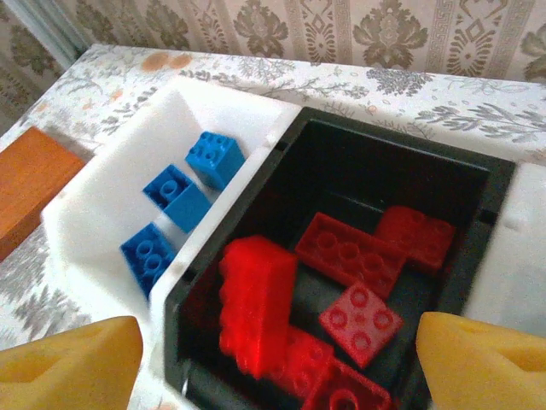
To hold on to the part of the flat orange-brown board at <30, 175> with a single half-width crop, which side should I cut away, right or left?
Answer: right
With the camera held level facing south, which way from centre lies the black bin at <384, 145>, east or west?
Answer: west
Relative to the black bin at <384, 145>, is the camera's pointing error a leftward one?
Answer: yes
